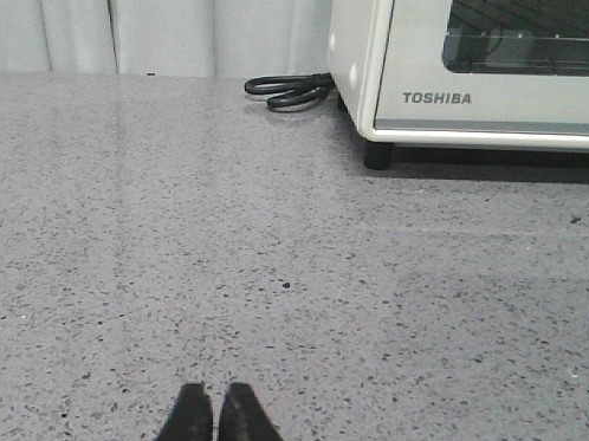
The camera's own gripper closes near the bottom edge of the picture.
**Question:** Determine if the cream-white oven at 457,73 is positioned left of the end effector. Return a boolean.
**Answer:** False

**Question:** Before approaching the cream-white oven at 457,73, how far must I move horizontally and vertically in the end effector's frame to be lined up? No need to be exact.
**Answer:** Right by 6 inches, up by 2 inches

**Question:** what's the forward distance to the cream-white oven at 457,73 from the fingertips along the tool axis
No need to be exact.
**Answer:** ~10 inches

